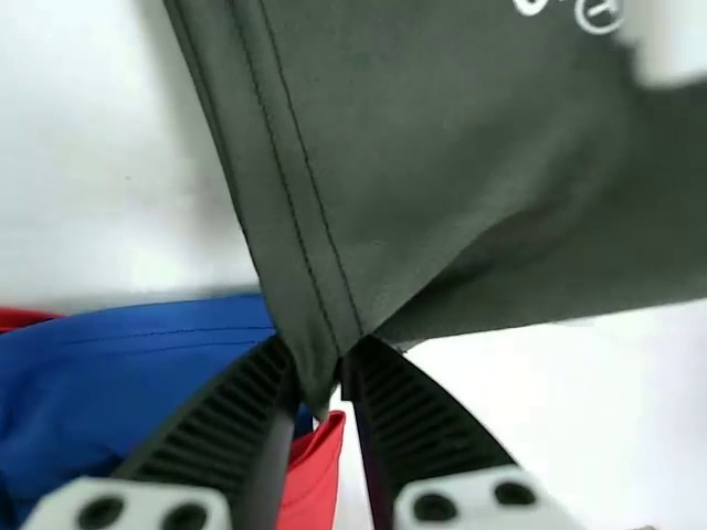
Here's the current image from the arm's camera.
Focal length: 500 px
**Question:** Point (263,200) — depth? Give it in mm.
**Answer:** The depth is 134 millimetres.

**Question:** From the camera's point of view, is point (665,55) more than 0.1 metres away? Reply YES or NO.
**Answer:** YES.

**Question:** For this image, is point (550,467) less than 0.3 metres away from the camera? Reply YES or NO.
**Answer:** YES.

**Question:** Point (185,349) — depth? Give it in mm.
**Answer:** It's roughly 179 millimetres from the lens.

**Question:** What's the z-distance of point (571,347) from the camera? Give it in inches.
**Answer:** Looks like 7.6 inches.

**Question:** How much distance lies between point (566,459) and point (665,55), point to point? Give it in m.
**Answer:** I'd say 0.164 metres.

